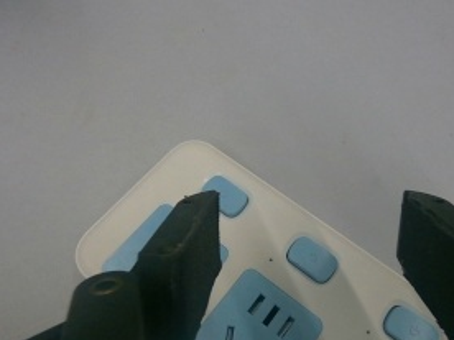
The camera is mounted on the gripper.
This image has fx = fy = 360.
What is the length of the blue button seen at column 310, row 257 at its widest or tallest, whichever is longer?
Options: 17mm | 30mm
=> 17mm
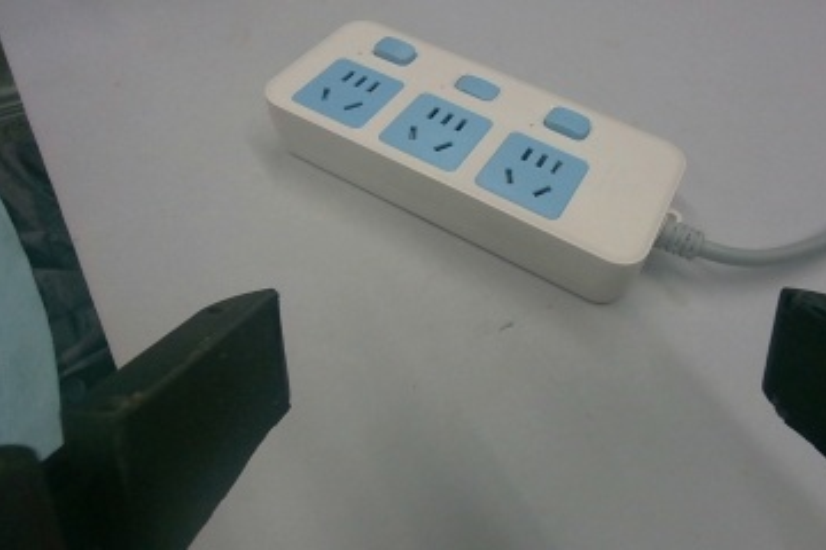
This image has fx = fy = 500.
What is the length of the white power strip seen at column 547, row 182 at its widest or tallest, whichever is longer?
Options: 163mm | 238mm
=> 163mm
